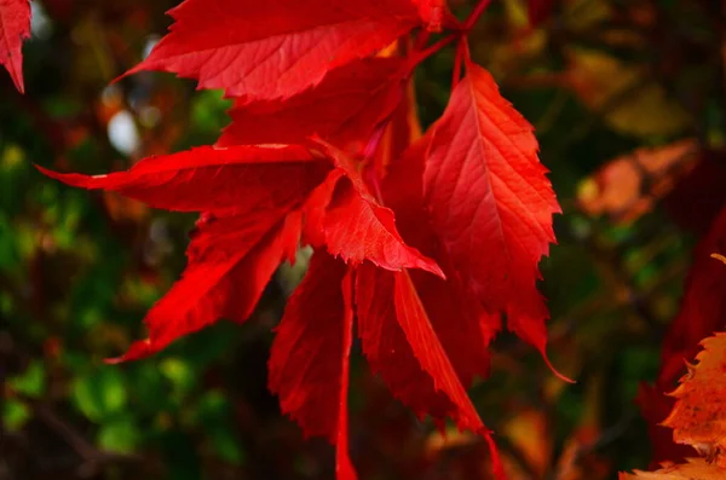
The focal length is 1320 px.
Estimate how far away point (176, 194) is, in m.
0.356
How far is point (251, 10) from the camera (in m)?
0.361
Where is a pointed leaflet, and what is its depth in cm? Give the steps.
Position in the image: (491, 202)
Opposite edges: (467, 59), (542, 352)
Span in the image = sqrt((542 - 467)^2 + (352 - 59)^2) = 302 px
Actual span: about 8.3 cm
Depth = focal length * actual span / span in the image = 1320 * 8.3 / 302 = 36.3 cm
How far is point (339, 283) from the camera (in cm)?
37.1
